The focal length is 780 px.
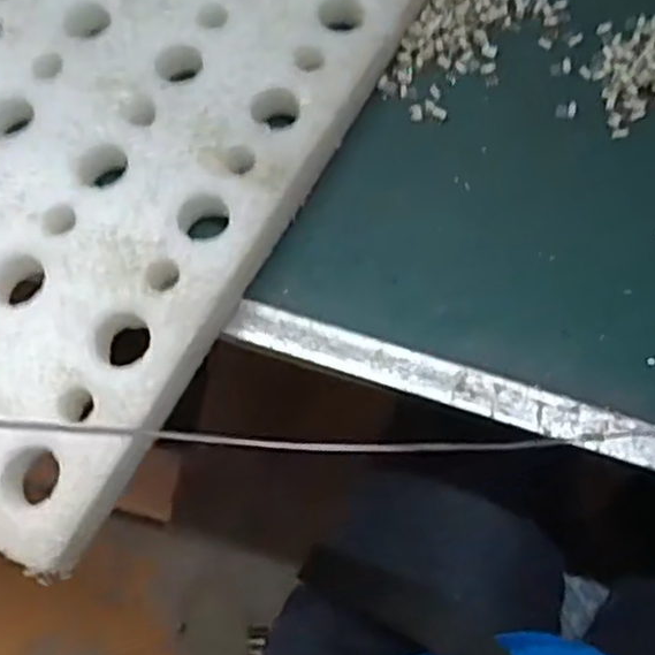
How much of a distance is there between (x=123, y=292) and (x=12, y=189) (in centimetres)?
8.3

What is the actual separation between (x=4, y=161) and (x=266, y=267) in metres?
0.143

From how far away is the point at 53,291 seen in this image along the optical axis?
373mm

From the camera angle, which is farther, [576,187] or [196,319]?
[576,187]

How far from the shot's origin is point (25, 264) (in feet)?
1.243

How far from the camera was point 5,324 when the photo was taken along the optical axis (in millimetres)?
370

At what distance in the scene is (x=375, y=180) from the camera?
418 mm

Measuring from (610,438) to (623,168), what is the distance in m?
0.144

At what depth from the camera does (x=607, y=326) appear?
388 mm

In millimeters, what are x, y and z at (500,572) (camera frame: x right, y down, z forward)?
(107, 149, 498)

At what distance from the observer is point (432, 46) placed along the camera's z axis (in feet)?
1.430

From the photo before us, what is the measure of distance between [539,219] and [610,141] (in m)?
0.062

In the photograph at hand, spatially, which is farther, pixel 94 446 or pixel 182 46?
pixel 182 46

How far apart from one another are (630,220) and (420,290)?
117mm

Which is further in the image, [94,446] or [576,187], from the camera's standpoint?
[576,187]

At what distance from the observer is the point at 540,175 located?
1.357 feet

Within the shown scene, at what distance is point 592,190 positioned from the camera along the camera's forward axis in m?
0.410

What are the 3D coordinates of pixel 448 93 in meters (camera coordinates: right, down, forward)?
(0.068, -0.132, 0.431)

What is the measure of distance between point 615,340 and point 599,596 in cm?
29.5

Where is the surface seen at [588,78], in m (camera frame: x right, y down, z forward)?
(0.147, -0.140, 0.427)

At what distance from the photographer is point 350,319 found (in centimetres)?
39.8
